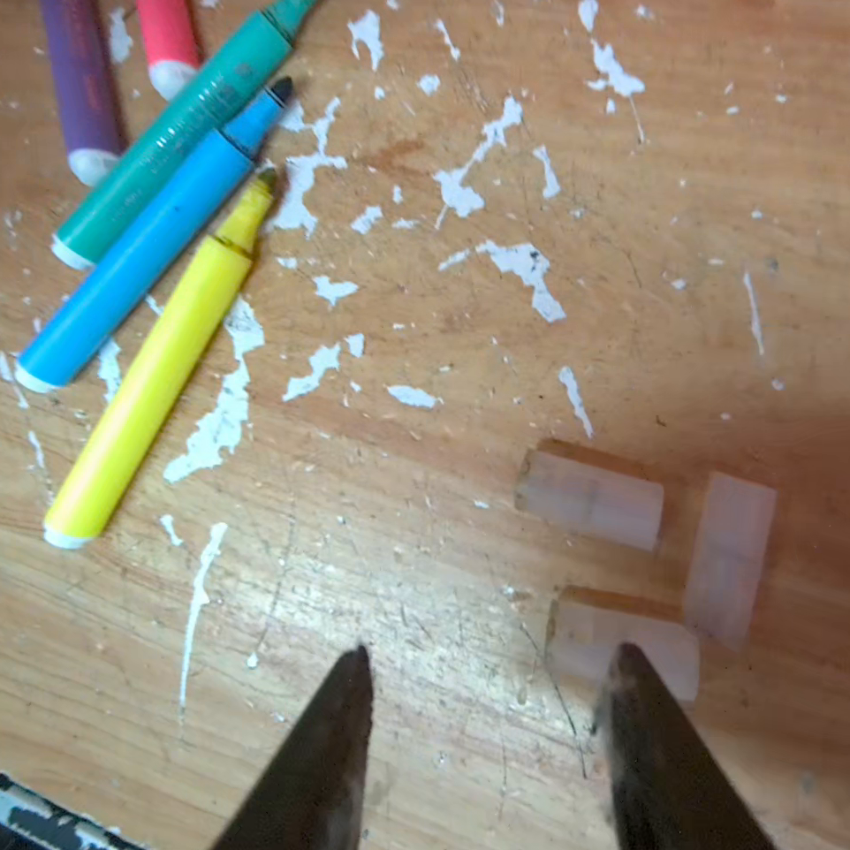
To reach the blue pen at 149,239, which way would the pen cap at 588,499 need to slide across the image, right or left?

Left

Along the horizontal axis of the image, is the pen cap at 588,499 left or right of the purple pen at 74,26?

Right

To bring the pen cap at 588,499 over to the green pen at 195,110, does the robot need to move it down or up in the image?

Up

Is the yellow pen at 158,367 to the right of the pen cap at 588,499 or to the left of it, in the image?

Left

